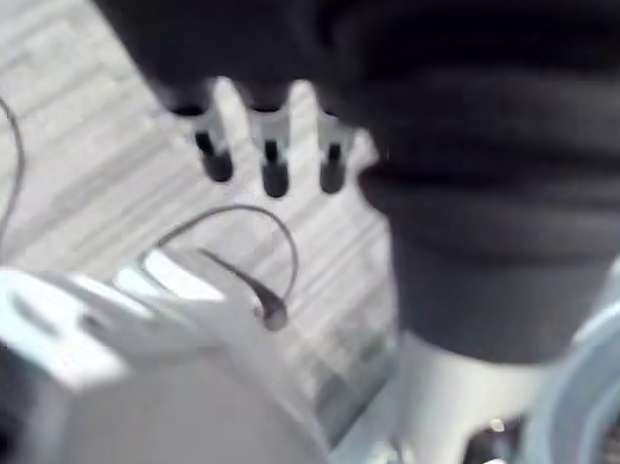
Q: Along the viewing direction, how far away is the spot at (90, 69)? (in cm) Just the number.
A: 60.4
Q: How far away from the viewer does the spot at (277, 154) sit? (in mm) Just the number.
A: 169
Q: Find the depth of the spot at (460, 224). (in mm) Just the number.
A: 52
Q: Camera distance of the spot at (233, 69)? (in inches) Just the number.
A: 3.3
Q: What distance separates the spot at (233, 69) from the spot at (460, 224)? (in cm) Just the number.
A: 6.1
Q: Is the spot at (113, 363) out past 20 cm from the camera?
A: No
